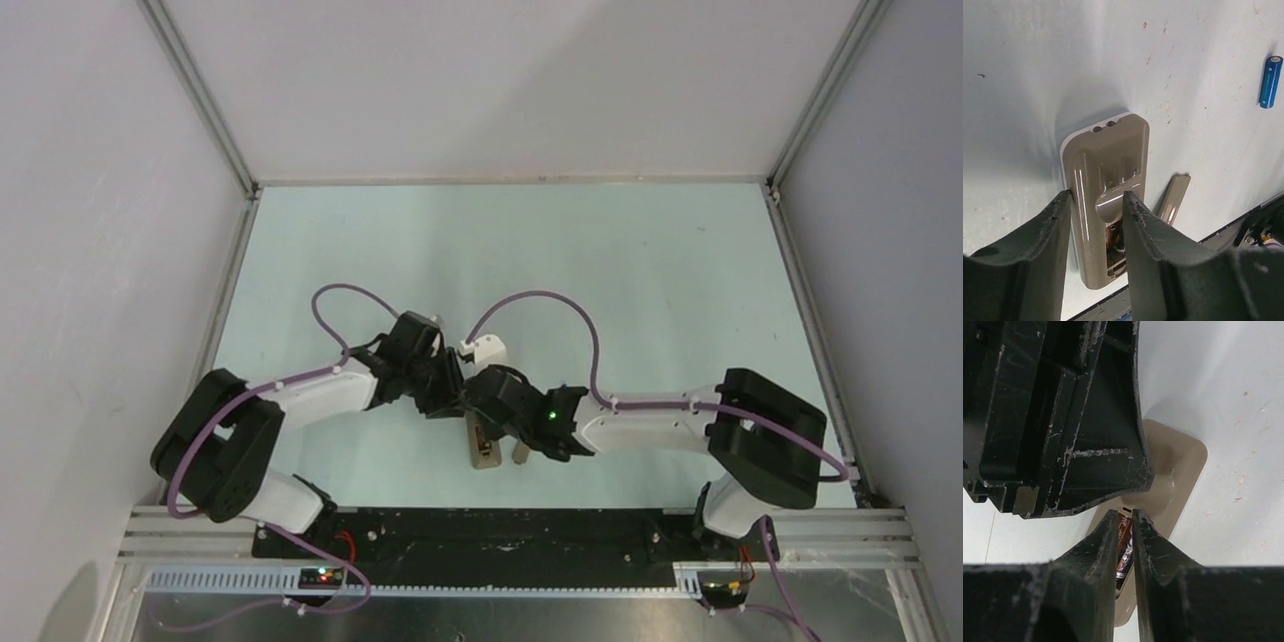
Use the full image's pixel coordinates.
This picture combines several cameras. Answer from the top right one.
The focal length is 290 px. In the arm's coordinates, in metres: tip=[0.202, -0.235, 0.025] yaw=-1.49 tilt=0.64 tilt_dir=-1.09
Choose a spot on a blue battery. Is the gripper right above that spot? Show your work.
Blue battery: at (1271, 82)
Where the gripper would land: (1096, 197)
Offset right in the image ≈ 0.170 m
Offset up in the image ≈ 0.020 m
Image right, in the arm's axes = (cos(yaw), sin(yaw)) = (cos(-1.49), sin(-1.49)) = (0.081, -0.997)
Image up, in the arm's axes = (-sin(yaw), cos(yaw)) = (0.997, 0.081)
Move = offset right * image right + offset up * image up = 0.170 * (0.081, -0.997) + 0.020 * (0.997, 0.081) = (0.034, -0.168) m
Goal = tip + move = (0.202, -0.235) + (0.034, -0.168) = (0.236, -0.403) m
Length of the move = sqrt(0.034^2 + (-0.168)^2) = 0.171 m
Lined up (within 0.02 m)? 0.171 >= 0.02, so no
